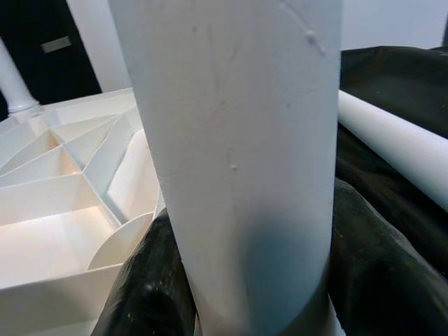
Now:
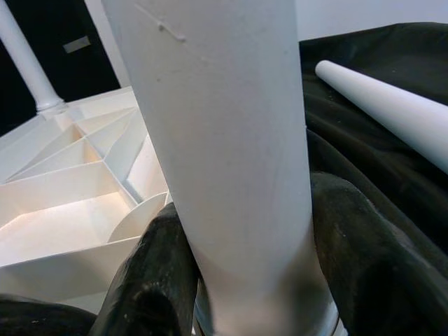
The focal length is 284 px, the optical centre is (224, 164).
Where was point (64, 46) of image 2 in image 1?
[42, 45]
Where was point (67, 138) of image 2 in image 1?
[42, 145]
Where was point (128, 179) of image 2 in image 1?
[108, 193]
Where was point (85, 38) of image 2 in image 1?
[66, 38]
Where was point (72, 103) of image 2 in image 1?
[48, 107]
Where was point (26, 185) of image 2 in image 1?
out of view
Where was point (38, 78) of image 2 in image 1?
[11, 78]
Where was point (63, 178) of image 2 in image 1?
[37, 190]
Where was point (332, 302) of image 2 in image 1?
out of view
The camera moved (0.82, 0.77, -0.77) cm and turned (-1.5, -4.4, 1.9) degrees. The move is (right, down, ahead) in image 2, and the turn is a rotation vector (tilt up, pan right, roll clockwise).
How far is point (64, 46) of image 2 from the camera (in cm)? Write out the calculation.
In image 1: (42, 45)
Lens distortion: small
With the camera's turn undone = (42, 45) rotated by (1.5, 4.4, -1.9) degrees = (66, 47)
Shift in x = 66 − 64 = 2 px, too small to triangulate
Depth by eye ≈ 82.5 cm
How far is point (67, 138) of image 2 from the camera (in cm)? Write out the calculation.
In image 1: (42, 145)
Lens distortion: small
With the camera's turn undone = (42, 145) rotated by (1.5, 4.4, -1.9) degrees = (70, 144)
Shift in y = 144 − 138 = 6 px, too small to triangulate
Depth by eye ≈ 37.1 cm
